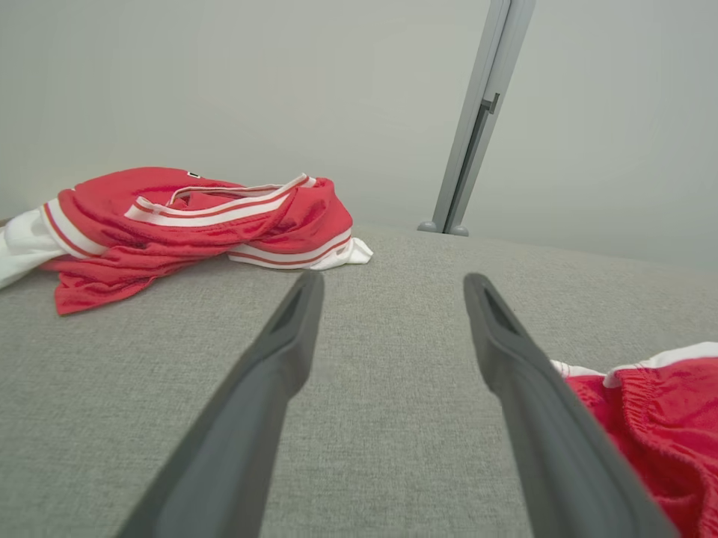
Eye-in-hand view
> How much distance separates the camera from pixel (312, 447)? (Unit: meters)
About 0.204 m
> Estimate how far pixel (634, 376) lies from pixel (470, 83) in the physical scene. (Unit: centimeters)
About 55.1 cm
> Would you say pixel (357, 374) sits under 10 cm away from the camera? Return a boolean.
False
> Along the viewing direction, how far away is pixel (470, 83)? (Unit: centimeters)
About 59.1 cm
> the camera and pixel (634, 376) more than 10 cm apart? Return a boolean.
True
